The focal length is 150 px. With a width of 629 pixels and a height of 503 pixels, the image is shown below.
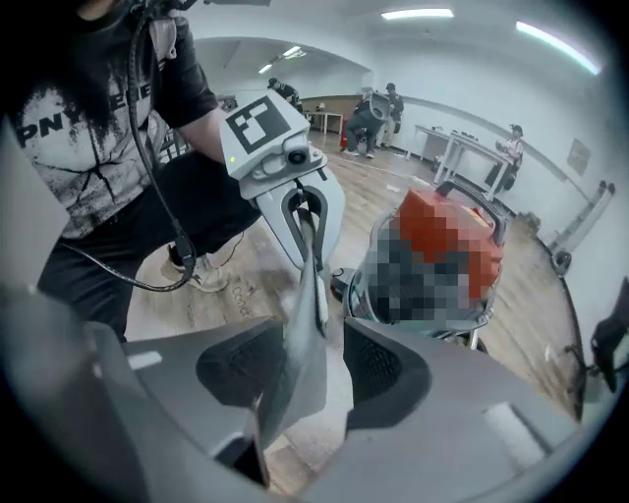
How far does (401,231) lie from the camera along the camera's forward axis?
0.224 meters

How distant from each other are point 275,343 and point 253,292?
471mm

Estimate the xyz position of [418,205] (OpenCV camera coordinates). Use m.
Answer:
(0.154, -0.059, 0.193)

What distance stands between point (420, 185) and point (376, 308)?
1.904 meters

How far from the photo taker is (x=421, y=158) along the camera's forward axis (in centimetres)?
310.5

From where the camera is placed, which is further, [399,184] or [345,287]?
[399,184]

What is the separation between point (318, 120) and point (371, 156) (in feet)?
12.973

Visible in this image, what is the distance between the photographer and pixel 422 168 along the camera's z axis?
228.4 cm

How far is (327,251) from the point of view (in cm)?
15.5

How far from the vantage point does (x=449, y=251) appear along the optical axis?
15.8 cm

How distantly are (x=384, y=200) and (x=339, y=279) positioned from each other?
0.903 meters

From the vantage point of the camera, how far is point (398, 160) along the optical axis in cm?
235.4

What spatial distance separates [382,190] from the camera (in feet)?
4.049

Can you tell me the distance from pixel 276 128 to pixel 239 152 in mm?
46

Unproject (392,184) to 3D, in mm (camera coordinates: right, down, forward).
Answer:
(804, -633, 1383)

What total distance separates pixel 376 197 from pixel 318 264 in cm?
113.7

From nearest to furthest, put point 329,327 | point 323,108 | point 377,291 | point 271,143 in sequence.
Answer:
point 271,143
point 377,291
point 329,327
point 323,108

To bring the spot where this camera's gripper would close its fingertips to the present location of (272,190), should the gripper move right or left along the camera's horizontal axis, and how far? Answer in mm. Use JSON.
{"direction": "left", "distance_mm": 42}

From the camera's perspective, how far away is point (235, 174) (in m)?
0.139

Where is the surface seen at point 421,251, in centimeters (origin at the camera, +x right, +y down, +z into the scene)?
(15.8, 1.1, 19.4)

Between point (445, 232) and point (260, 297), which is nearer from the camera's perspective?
point (445, 232)

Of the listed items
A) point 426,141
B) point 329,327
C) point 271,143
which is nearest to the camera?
point 271,143

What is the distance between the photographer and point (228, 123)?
11.8cm

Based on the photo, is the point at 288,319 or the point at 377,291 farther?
the point at 288,319

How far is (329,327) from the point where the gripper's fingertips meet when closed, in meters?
0.406

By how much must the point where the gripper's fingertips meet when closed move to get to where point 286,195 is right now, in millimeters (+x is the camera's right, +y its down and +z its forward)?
(-26, -110, 55)

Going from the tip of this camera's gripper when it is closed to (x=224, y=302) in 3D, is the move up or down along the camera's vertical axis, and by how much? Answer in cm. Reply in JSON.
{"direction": "down", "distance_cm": 15.4}
